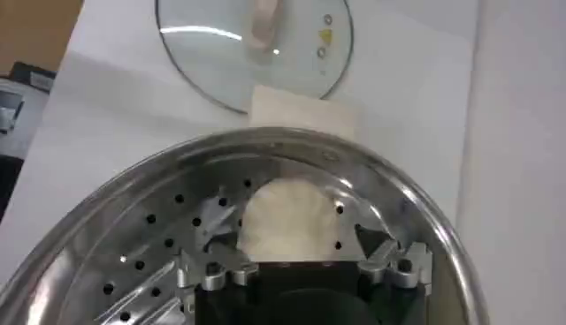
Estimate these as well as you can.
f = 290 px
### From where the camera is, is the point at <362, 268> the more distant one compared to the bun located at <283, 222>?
No.

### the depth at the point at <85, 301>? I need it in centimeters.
19.3 cm.

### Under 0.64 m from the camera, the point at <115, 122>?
Yes.

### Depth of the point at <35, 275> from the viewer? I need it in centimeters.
14.9 cm.

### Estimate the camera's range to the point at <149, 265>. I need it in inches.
8.2 in.

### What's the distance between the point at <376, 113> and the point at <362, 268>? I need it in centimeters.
35.4 cm.

